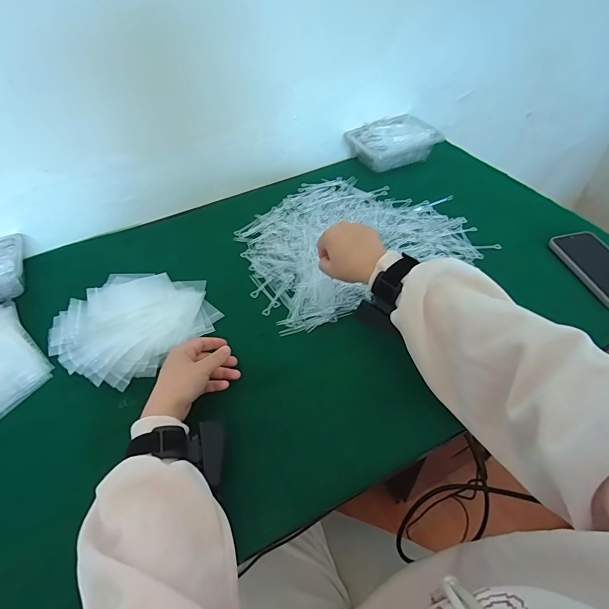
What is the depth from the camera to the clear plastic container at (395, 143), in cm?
83.4
